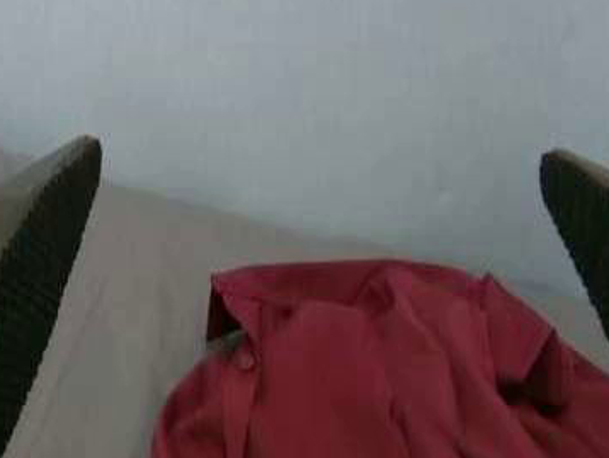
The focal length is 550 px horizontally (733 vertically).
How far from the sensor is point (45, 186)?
0.097 m

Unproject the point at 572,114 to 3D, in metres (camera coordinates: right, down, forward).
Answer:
(0.338, -0.109, 0.709)

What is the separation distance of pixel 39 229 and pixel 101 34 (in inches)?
24.96

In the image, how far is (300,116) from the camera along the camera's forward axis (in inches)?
27.57

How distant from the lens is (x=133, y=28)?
2.172 ft

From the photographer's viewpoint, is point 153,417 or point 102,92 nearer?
point 153,417

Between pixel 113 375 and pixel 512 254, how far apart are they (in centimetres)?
56.2

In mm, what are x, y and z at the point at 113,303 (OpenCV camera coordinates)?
(-169, 49, 481)

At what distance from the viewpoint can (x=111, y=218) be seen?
571 millimetres

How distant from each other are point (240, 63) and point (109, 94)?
17.4 centimetres

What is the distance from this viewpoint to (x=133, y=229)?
0.569 m

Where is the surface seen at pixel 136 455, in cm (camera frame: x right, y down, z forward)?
(-11.7, 11.8, 38.8)

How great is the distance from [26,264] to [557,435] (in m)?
0.461

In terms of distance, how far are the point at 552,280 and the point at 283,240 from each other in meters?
0.399

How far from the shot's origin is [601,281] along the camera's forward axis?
10.9cm

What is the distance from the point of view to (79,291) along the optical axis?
0.478 metres

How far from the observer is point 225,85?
0.688 m

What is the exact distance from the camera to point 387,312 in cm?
47.6

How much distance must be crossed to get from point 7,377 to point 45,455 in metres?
0.324

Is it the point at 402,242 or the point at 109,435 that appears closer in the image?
the point at 109,435

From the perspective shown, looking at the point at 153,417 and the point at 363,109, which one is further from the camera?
the point at 363,109
